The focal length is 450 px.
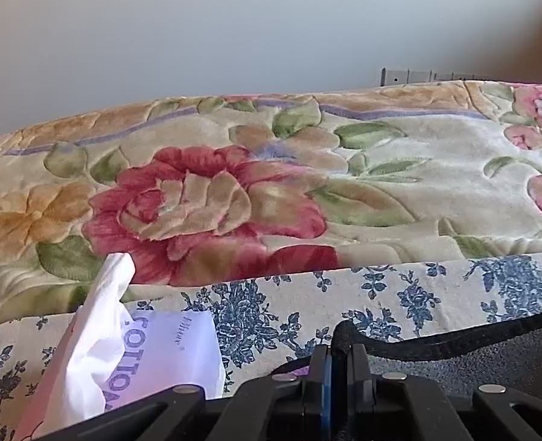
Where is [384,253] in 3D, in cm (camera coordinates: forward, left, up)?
(37.0, -9.5, -2.8)

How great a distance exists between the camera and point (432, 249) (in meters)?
0.37

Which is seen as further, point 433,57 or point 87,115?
point 433,57

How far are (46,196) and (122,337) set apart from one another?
38.4cm

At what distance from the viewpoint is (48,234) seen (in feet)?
1.47

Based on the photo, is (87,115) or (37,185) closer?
(37,185)

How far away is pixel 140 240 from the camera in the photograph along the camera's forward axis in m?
0.43

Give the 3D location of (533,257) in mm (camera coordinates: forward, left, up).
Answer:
(335, -222, -29)

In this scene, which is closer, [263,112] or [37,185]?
[37,185]

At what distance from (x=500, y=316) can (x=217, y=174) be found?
1.150ft

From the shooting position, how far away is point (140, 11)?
1.25 metres

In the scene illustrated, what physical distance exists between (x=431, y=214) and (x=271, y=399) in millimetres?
398

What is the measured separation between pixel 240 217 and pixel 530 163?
15.42 inches

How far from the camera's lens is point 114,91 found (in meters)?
1.39

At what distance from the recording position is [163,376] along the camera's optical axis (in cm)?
20.3

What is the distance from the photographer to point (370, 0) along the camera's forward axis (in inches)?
50.58

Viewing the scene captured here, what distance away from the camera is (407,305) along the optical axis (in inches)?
12.24

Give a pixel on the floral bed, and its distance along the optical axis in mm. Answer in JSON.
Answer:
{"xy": [277, 172], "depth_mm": 528}
